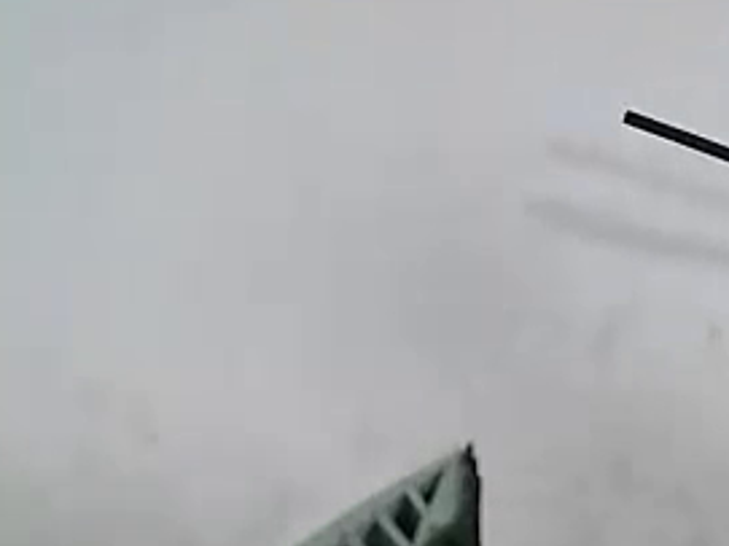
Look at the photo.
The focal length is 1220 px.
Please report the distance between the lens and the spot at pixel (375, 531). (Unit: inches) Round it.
5
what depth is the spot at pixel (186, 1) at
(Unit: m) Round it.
0.29
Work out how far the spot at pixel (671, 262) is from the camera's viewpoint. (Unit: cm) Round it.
25
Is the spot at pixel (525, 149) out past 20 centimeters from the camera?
Yes.
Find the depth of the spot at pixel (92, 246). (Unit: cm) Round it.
25
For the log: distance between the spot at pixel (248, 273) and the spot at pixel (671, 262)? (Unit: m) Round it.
0.09
